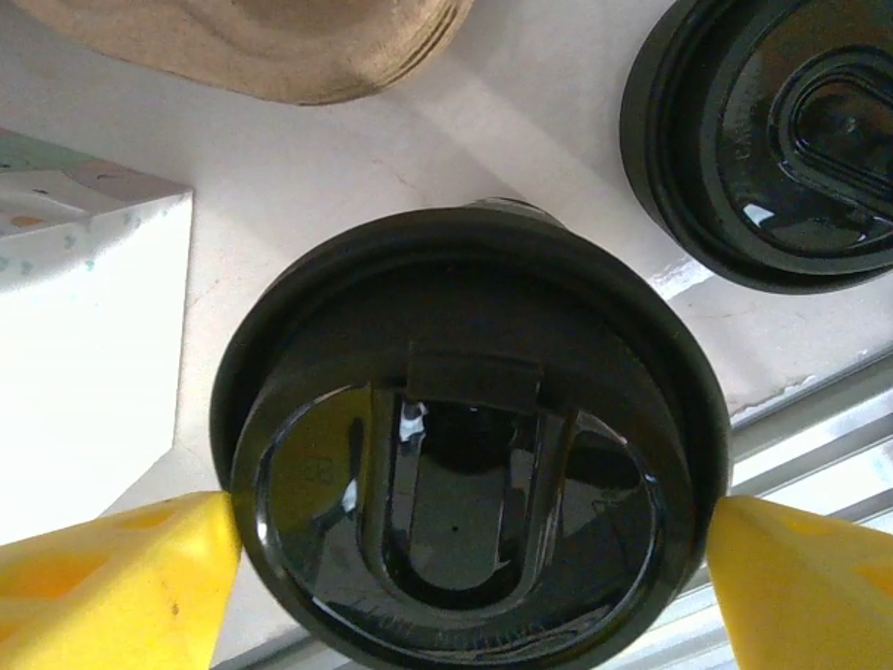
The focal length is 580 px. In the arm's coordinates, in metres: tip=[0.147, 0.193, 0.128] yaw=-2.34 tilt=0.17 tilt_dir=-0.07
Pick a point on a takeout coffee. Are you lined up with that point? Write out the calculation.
Takeout coffee: at (470, 450)
Spot straight below the gripper: (475, 523)
Gap right in the picture ~ 0.000 m
Gap up in the picture ~ 0.020 m
Picture right, in the arm's axes = (cos(yaw), sin(yaw)) = (cos(-2.34), sin(-2.34)) = (-0.696, -0.718)
Picture up, in the arm's axes = (-sin(yaw), cos(yaw)) = (0.718, -0.696)
Move = gap right * picture right + gap up * picture up = 0.000 * (-0.696, -0.718) + 0.020 * (0.718, -0.696) = (0.014, -0.014) m
Goal = tip + move = (0.147, 0.193) + (0.014, -0.014) = (0.161, 0.179) m
Distance to move = sqrt(0.014**2 + (-0.014)**2) = 0.01980 m
Lined up (within 0.02 m)? 0.01980 < 0.02, so yes
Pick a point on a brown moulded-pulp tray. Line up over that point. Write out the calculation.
Brown moulded-pulp tray: at (265, 24)
Spot straight below the gripper: (475, 523)
Gap right in the picture ~ -0.045 m
Gap up in the picture ~ 0.080 m
Picture right, in the arm's axes = (cos(yaw), sin(yaw)) = (cos(-2.34), sin(-2.34)) = (-0.696, -0.718)
Picture up, in the arm's axes = (-sin(yaw), cos(yaw)) = (0.718, -0.696)
Move = gap right * picture right + gap up * picture up = -0.045 * (-0.696, -0.718) + 0.080 * (0.718, -0.696) = (0.089, -0.023) m
Goal = tip + move = (0.147, 0.193) + (0.089, -0.023) = (0.236, 0.170) m
Distance to move = sqrt(0.089**2 + (-0.023)**2) = 0.092 m
Lined up before moving (within 0.02 m)? 0.092 >= 0.02, so no
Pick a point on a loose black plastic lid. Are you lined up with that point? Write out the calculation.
Loose black plastic lid: at (793, 127)
Spot straight below the gripper: (475, 523)
Gap right in the picture ~ 0.067 m
Gap up in the picture ~ 0.060 m
Picture right, in the arm's axes = (cos(yaw), sin(yaw)) = (cos(-2.34), sin(-2.34)) = (-0.696, -0.718)
Picture up, in the arm's axes = (-sin(yaw), cos(yaw)) = (0.718, -0.696)
Move = gap right * picture right + gap up * picture up = 0.067 * (-0.696, -0.718) + 0.060 * (0.718, -0.696) = (-0.004, -0.090) m
Goal = tip + move = (0.147, 0.193) + (-0.004, -0.090) = (0.143, 0.103) m
Distance to move = sqrt((-0.004)**2 + (-0.090)**2) = 0.090 m
Lined up (within 0.02 m)? 0.090 >= 0.02, so no
